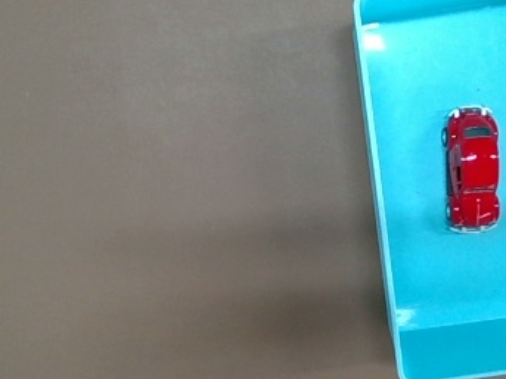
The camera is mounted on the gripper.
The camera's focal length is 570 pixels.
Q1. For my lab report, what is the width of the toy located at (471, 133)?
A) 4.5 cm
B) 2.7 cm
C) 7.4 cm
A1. A

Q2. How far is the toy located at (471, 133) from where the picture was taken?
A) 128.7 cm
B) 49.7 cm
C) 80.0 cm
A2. B

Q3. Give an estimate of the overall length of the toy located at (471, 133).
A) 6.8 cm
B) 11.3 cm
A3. B

